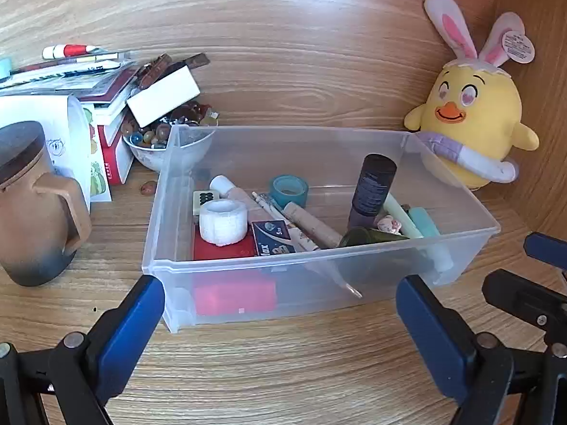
If the robot picked up the brown mug, would it need to carry it left or right to reach the yellow plush chick? Return JSON.
Answer: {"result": "right"}
To reach the yellow plush chick in this image, which way should the white tape roll at x=223, y=220 go vertically? Return JSON.
Answer: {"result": "up"}
Would a person carrying the brown mug over to the teal tape roll at x=287, y=187 have to move it toward the right or the left side of the photo? Return JSON.
Answer: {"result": "right"}
